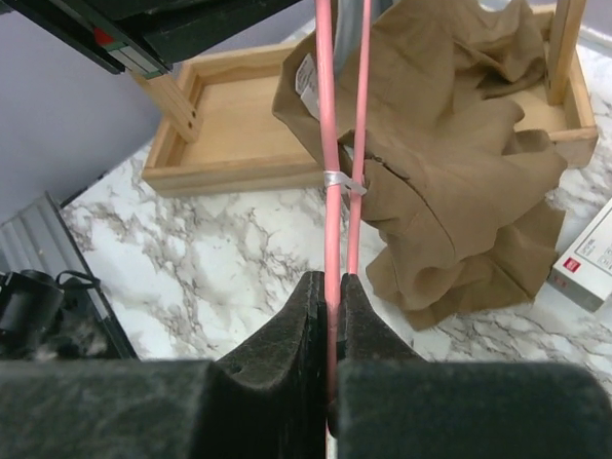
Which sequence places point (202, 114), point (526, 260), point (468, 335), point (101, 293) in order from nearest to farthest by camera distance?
point (526, 260), point (468, 335), point (101, 293), point (202, 114)

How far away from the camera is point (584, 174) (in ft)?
1.587

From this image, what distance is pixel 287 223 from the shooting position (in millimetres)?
580

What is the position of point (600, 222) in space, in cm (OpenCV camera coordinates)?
(29.6, -0.7, 41.8)

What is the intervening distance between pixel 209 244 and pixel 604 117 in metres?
0.526

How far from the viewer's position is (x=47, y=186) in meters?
0.743

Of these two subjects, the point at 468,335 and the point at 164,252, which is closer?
the point at 468,335

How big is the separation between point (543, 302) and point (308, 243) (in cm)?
27.4

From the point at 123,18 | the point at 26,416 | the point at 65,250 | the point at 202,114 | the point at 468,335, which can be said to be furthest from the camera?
the point at 202,114

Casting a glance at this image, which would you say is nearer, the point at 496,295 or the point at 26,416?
the point at 26,416

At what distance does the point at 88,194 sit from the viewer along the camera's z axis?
723mm

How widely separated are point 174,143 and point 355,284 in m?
0.600

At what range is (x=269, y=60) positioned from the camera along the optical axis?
701 millimetres

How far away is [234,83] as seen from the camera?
741mm

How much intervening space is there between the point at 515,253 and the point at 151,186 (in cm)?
48.6

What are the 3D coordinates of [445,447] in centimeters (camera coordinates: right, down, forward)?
(0.9, 1.5, 2.9)

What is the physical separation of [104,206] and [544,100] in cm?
64.2

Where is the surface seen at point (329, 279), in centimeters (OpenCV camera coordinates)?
(0.7, 1.5, 13.2)

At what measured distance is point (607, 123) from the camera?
1.660ft

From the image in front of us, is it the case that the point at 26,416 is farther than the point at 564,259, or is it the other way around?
the point at 564,259

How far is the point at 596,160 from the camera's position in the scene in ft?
1.601

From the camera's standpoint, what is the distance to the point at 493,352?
0.425m

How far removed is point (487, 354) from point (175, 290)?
38.1 centimetres
